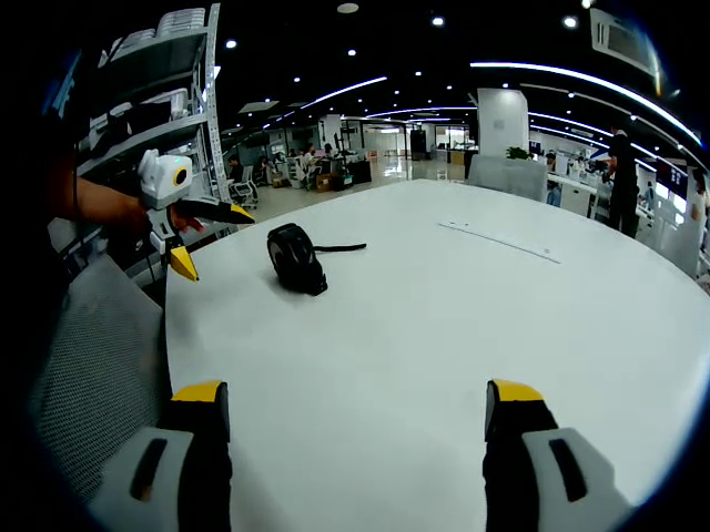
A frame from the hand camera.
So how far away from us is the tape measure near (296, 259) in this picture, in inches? 11.9
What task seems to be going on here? Someone seems to be using a hand-held gripper to handle items on a white table.
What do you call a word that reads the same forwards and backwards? A word that reads the same in both directions is called a palindrome.
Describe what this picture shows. A wide view of a white table with a black tape measure and a thin ruler-like strip on it, another yellow-tipped gripper at the left, and a large office with people in the background.
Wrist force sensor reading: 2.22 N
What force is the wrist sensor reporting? The wrist sensor is reporting a force of 2.22 N.
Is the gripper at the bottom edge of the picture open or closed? It is open.
